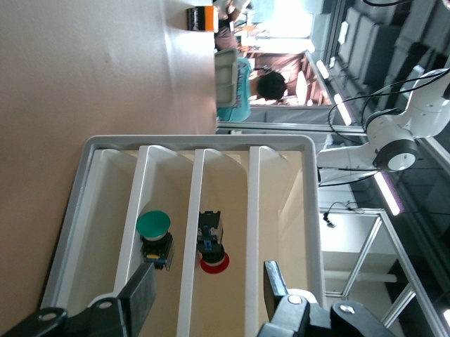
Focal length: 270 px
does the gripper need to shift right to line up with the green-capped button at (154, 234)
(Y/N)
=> N
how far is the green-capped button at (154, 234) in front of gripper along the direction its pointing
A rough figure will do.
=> 14 centimetres
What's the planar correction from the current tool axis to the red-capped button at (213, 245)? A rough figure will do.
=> 1 centimetre left and 4 centimetres down
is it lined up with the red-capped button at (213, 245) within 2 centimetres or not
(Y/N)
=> N
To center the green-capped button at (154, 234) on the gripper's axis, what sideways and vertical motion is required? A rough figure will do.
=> 7 centimetres left and 2 centimetres down
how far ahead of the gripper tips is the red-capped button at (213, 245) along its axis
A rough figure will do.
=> 15 centimetres
